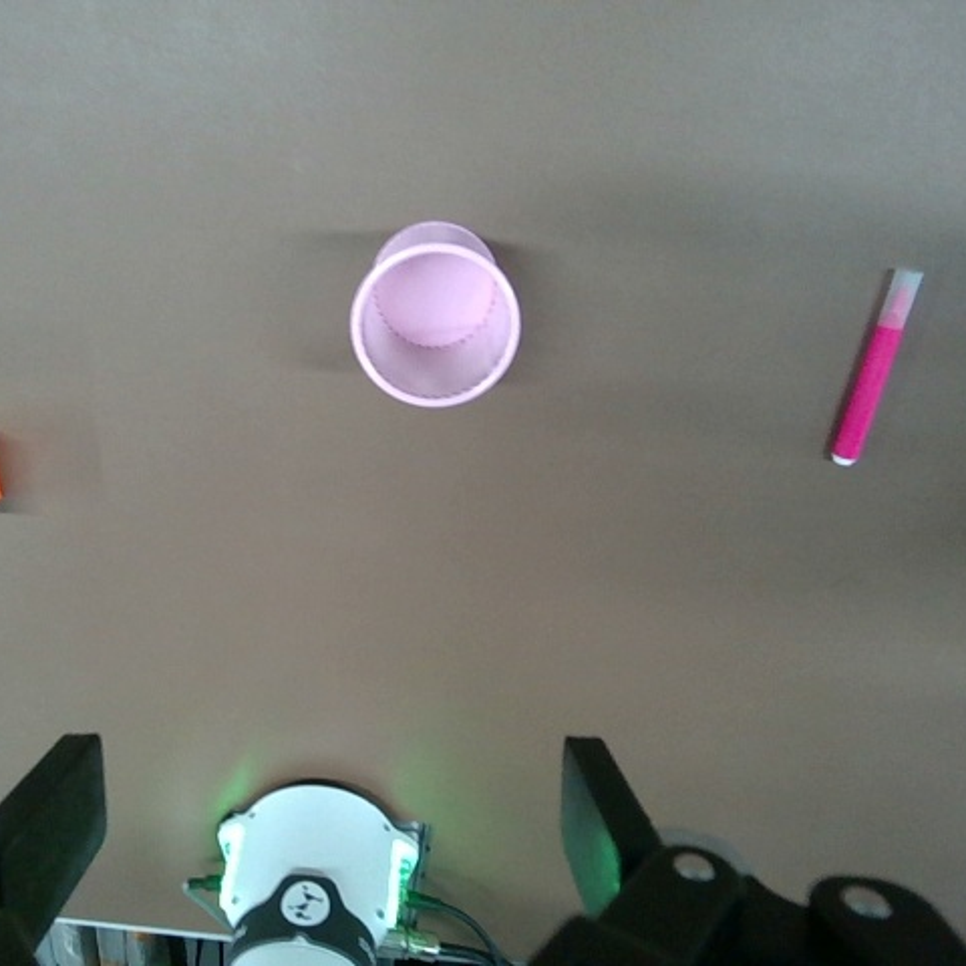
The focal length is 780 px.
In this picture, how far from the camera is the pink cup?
approximately 50.4 centimeters

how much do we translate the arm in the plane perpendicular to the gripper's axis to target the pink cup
right: 4.6 centimeters / up: 14.8 centimeters

